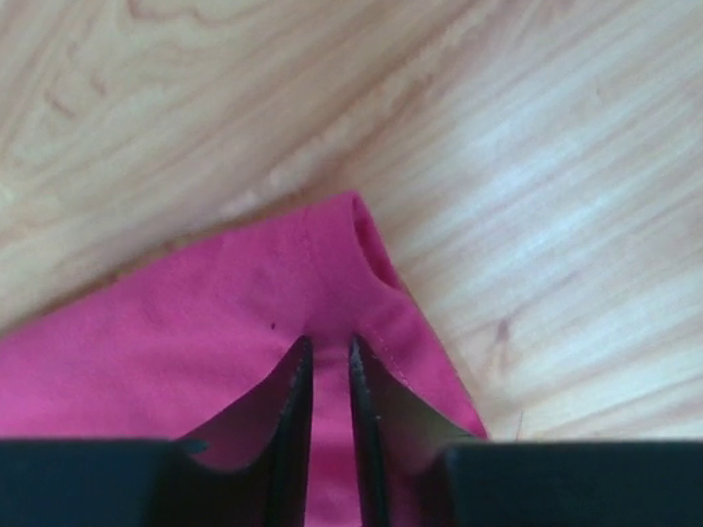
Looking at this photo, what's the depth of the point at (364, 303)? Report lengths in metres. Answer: 0.143
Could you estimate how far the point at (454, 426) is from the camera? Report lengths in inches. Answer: 3.3
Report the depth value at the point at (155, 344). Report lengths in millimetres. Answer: 153
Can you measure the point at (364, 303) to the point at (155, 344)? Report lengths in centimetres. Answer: 6.4
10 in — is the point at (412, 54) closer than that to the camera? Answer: yes
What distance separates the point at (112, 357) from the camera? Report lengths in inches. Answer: 6.1
